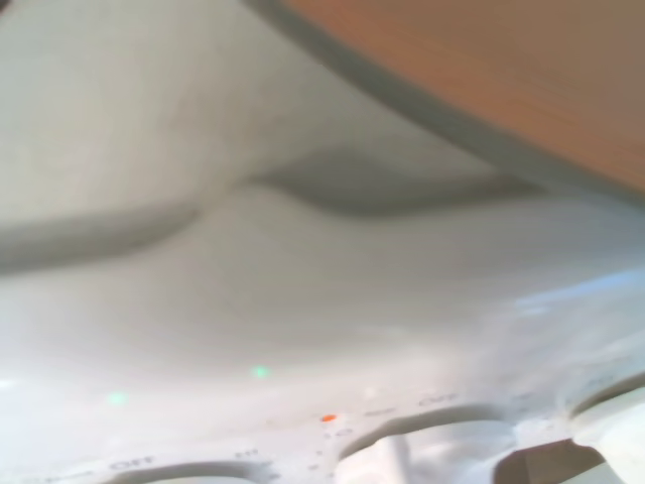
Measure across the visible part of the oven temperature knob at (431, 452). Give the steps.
Physical size ≈ 4.2 cm
Endpoints: (357, 452), (510, 452)
Size in pixels = 510 − 357 = 153 px
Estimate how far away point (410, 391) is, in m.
0.133
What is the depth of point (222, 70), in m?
0.120
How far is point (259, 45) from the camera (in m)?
0.121
